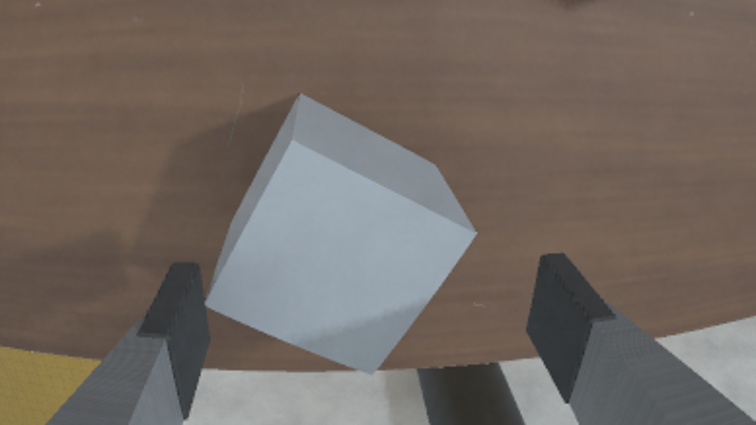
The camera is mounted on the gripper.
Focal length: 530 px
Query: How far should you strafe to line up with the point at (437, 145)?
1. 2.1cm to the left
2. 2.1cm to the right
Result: 2. 2.1cm to the right
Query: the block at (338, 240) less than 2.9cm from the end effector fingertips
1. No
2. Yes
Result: 2. Yes
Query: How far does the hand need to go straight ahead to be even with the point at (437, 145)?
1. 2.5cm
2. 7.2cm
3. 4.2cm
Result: 3. 4.2cm
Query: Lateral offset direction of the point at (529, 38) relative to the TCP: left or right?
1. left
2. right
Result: 2. right
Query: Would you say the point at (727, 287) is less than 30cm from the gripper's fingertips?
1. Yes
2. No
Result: 1. Yes
